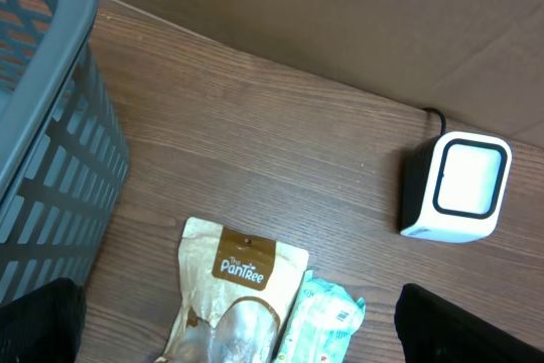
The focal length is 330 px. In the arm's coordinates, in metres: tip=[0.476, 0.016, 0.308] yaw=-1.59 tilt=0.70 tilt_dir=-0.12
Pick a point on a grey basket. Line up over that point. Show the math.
Grey basket: pixel (22, 152)
Going straight down, the gripper lands at: (214, 272)
Gap right in the picture ≈ -0.094 m
Gap up in the picture ≈ 0.057 m
Picture right, in the arm's axes = (cos(yaw), sin(yaw)) = (cos(-1.59), sin(-1.59)) = (-0.019, -1.000)
Picture up, in the arm's axes = (-sin(yaw), cos(yaw)) = (1.000, -0.019)
Move = gap right · picture right + gap up · picture up = -0.094 · (-0.019, -1.000) + 0.057 · (1.000, -0.019) = (0.059, 0.093) m
New position = tip + move = (0.476, 0.016) + (0.059, 0.093) = (0.535, 0.109) m
Distance to move = √(0.059² + 0.093²) = 0.110 m
Already lined up (within 0.02 m)? 0.110 ≥ 0.02, so no
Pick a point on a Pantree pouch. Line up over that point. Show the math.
Pantree pouch: pixel (242, 268)
Going straight down, the gripper lands at: (214, 272)
Gap right in the picture ≈ 0.031 m
Gap up in the picture ≈ 0.005 m
Picture right, in the arm's axes = (cos(yaw), sin(yaw)) = (cos(-1.59), sin(-1.59)) = (-0.019, -1.000)
Picture up, in the arm's axes = (-sin(yaw), cos(yaw)) = (1.000, -0.019)
Move = gap right · picture right + gap up · picture up = 0.031 · (-0.019, -1.000) + 0.005 · (1.000, -0.019) = (0.004, -0.031) m
New position = tip + move = (0.476, 0.016) + (0.004, -0.031) = (0.480, -0.015) m
Distance to move = √(0.004² + (-0.031)²) = 0.031 m
Already lined up (within 0.02 m)? 0.031 ≥ 0.02, so no
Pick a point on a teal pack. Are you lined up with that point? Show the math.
Teal pack: pixel (327, 316)
Going straight down, the gripper lands at: (214, 272)
Gap right in the picture ≈ 0.131 m
Gap up in the picture ≈ -0.047 m
Picture right, in the arm's axes = (cos(yaw), sin(yaw)) = (cos(-1.59), sin(-1.59)) = (-0.019, -1.000)
Picture up, in the arm's axes = (-sin(yaw), cos(yaw)) = (1.000, -0.019)
Move = gap right · picture right + gap up · picture up = 0.131 · (-0.019, -1.000) + (-0.047) · (1.000, -0.019) = (-0.049, -0.130) m
New position = tip + move = (0.476, 0.016) + (-0.049, -0.130) = (0.427, -0.114) m
Distance to move = √((-0.049)² + (-0.130)²) = 0.139 m
Lined up (within 0.02 m)? 0.139 ≥ 0.02, so no
